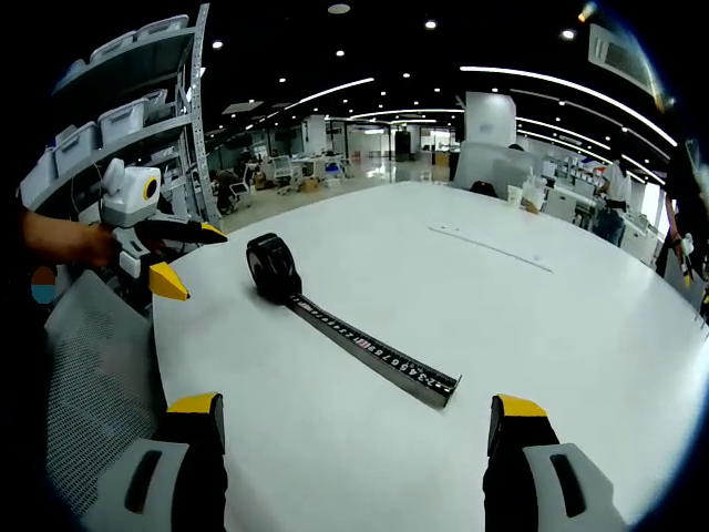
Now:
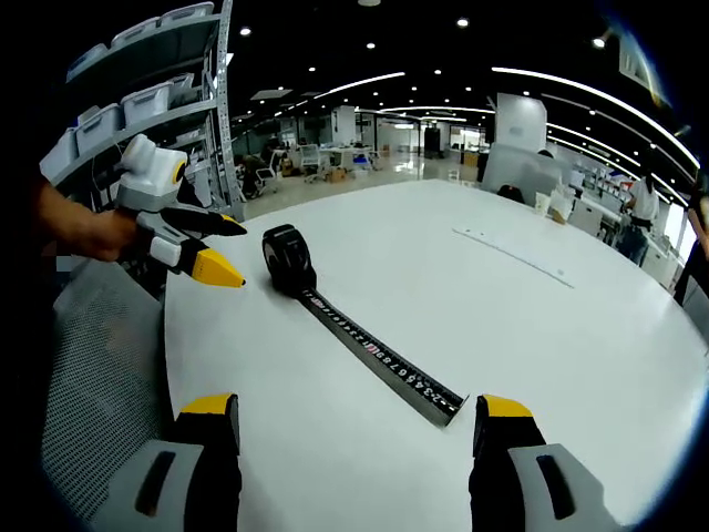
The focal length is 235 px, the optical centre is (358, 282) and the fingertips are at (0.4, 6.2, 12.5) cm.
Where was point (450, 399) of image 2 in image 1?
[444, 381]
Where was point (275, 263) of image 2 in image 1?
[260, 271]
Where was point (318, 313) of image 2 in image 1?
[306, 315]
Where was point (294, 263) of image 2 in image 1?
[279, 269]
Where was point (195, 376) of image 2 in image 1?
[188, 386]
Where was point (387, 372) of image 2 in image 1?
[379, 364]
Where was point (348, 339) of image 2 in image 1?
[338, 337]
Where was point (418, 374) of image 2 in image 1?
[410, 362]
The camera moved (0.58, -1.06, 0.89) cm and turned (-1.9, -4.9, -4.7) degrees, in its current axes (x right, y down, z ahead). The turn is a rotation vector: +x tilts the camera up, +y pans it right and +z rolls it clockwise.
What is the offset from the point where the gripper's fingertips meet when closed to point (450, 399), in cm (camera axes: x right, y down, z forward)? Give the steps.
In image 1: (444, 381)
Lens distortion: too large to triangulate
Estimated depth ≈ 16.7 cm
Right of the camera ≈ 7.6 cm
Down from the camera ≈ 9.7 cm
From the fingertips = (right, down, depth) − fingertips = (7.6, 9.7, 16.7) − (0.4, 6.2, 12.5) = (7.2, 3.5, 4.2) cm
If I closed now, would that point be between the fingertips? no
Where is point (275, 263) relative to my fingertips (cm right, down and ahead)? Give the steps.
In image 1: (260, 271)
Lens distortion: small
Without the rotation = (260, 271) rotated by (1.9, 4.9, 4.7) degrees = (284, 257)
Disparity in x = 284 − 275 = 9 px, too small to triangulate
Estimated depth ≈ 29.9 cm
Right of the camera ≈ -11.0 cm
Down from the camera ≈ -2.6 cm
From the fingertips = (right, down, depth) − fingertips = (-11.0, -2.6, 29.9) − (0.4, 6.2, 12.5) = (-11.4, -8.8, 17.4) cm
If I closed now, would that point be between the fingertips? no
